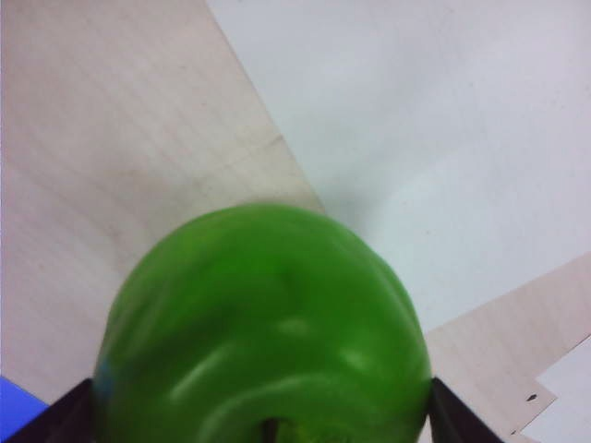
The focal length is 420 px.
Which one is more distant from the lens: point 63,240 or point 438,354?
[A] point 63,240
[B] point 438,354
[B] point 438,354
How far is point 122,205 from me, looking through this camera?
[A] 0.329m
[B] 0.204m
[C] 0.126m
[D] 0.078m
[C] 0.126m
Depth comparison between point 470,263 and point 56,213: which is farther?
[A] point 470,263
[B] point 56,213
[A] point 470,263
